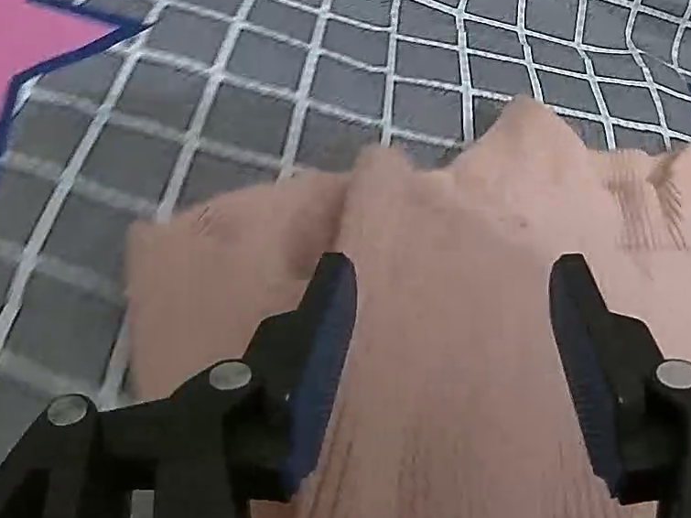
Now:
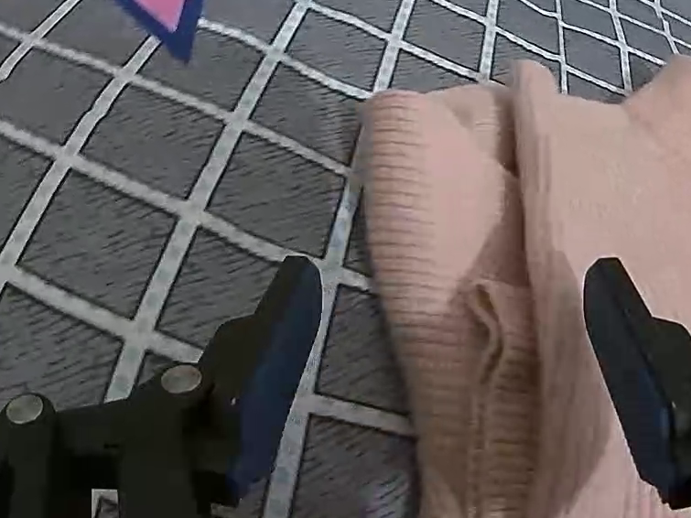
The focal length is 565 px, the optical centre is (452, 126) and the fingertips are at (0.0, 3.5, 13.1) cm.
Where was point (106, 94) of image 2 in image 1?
out of view
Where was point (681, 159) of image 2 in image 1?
[526, 217]
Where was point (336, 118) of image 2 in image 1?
[120, 240]
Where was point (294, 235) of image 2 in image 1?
[76, 367]
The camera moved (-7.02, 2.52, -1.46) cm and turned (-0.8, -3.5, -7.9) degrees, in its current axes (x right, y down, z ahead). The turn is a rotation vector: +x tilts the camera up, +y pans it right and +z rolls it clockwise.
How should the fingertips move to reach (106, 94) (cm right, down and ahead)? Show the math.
Match in image 1: out of view, so can't triangulate
Depth ≈ 15.6 cm
Right of the camera ≈ -11.1 cm
Down from the camera ≈ -1.0 cm
From the fingertips = (right, down, depth) - fingertips = (-11.1, -1.0, 15.6) - (0.0, 3.5, 13.1) = (-11.1, -4.5, 2.5) cm
Between the fingers? no
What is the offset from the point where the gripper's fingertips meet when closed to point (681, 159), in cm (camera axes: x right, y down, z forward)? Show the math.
Match in image 1: (526, 217)
Lens distortion: too large to triangulate
Depth ≈ 23.4 cm
Right of the camera ≈ 10.1 cm
Down from the camera ≈ 1.4 cm
From the fingertips = (right, down, depth) - fingertips = (10.1, 1.4, 23.4) - (0.0, 3.5, 13.1) = (10.1, -2.1, 10.3) cm
Between the fingers? no
